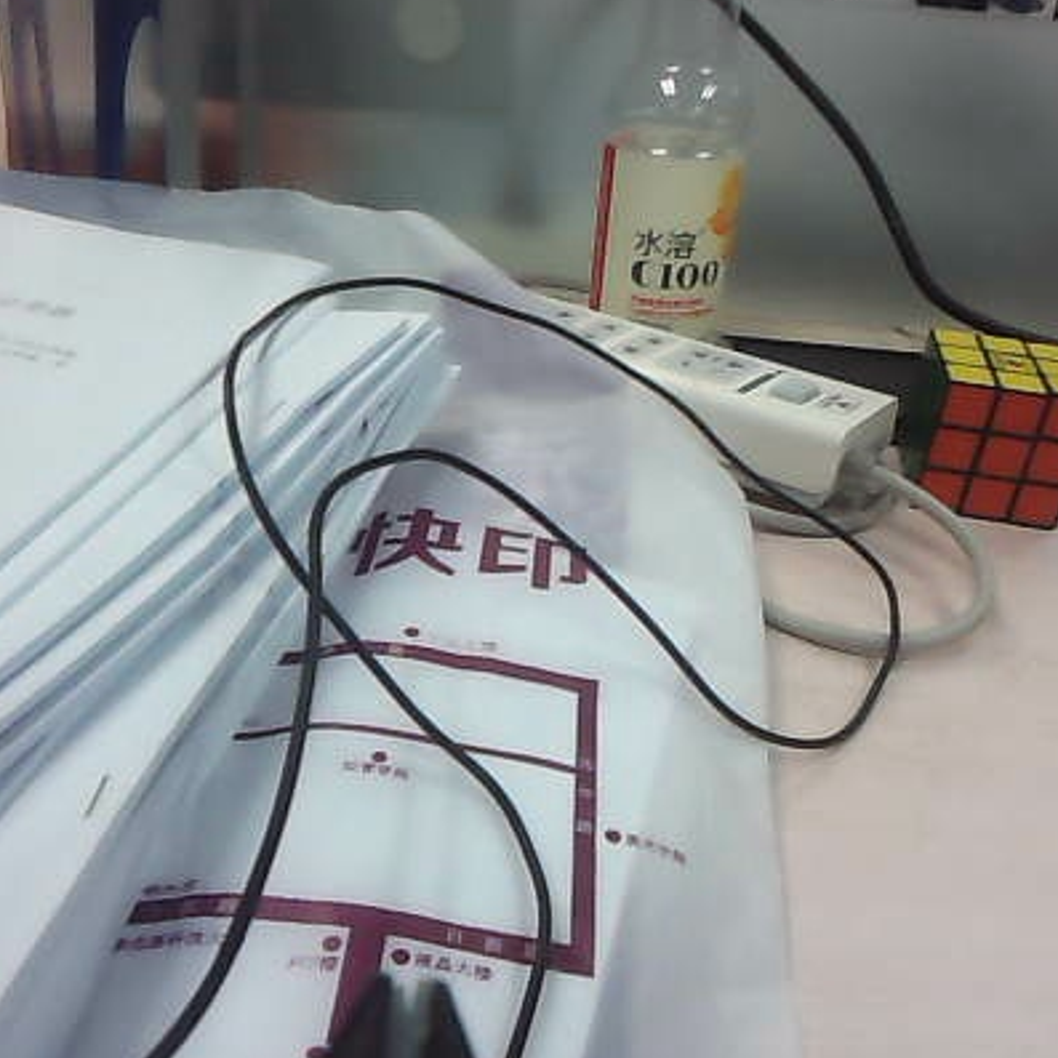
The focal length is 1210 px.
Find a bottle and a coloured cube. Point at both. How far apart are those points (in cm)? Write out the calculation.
Bottle: at (672, 171), depth ≈ 53.1 cm
Coloured cube: at (998, 419), depth ≈ 47.3 cm
Difference in the image plane ≈ 16.5 cm
Depth difference = 53.1 − 47.3 = 5.8 cm
Distance = √(difference in the image plane² + depth difference²) = √(16.5² + 5.8²) = 17.5 cm
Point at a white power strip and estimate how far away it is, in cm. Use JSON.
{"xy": [798, 425], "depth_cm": 45.6}
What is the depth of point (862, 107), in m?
0.620
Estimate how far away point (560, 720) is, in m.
0.320
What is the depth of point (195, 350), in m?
0.365
